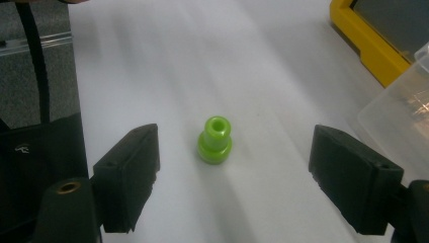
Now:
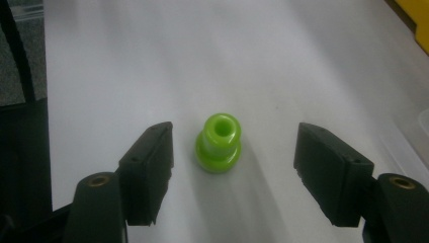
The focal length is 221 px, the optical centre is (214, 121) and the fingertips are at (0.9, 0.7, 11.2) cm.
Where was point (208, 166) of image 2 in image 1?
[209, 157]
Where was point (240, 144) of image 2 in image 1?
[231, 139]
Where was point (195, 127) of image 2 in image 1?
[196, 128]
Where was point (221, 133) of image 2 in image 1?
[217, 129]
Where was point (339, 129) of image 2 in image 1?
[307, 128]
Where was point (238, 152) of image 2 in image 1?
[229, 146]
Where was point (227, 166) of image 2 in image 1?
[223, 157]
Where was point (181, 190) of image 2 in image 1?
[187, 181]
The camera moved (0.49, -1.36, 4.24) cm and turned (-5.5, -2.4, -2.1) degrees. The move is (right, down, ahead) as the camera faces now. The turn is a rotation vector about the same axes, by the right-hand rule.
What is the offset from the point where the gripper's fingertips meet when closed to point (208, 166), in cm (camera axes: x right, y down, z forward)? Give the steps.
Match in image 1: (209, 157)
Lens distortion: small
With the camera's turn undone = (209, 157) rotated by (5.5, 2.4, 2.1) degrees = (217, 135)
Parallax in y = 135 − 166 = -31 px
Pixels from centre = 135 − 121 = 14 px
Depth = (focal length × move down − pixels from centre × move ahead) / parallax = (221 × (-1.36) − 14 × 4.24) / (-31) = (-300.56 − 59.36) / (-31) = -359.92 / (-31) = 11.6 cm
Right of the camera = (x − centre x) × depth / focal length = (208 − 214) × 11.6 / 221 = -0.3 cm
Down from the camera = (y − centre y) × depth / focal length = (166 − 121) × 11.6 / 221 = 2.4 cm
From the fingertips = (right, down, depth) − fingertips = (-0.3, 2.4, 11.6) − (0.9, 0.7, 11.2) = (-1.2, 1.7, 0.4) cm
Between the fingers? maybe
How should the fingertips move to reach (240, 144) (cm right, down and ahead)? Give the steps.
Match in image 1: (231, 139)
Lens distortion: small
With the camera's turn undone = (231, 139) rotated by (5.5, 2.4, 2.1) degrees = (240, 119)
Parallax in y = 119 − 144 = -25 px
Pixels from centre = 119 − 121 = -2 px
Depth = (focal length × move down − pixels from centre × move ahead) / parallax = (221 × (-1.36) − (-2) × 4.24) / (-25) = (-300.56 − (-8.48)) / (-25) = -292.08 / (-25) = 11.7 cm
Right of the camera = (x − centre x) × depth / focal length = (240 − 214) × 11.7 / 221 = 1.4 cm
Down from the camera = (y − centre y) × depth / focal length = (144 − 121) × 11.7 / 221 = 1.2 cm
From the fingertips = (right, down, depth) − fingertips = (1.4, 1.2, 11.7) − (0.9, 0.7, 11.2) = (0.5, 0.5, 0.5) cm
Between the fingers? yes
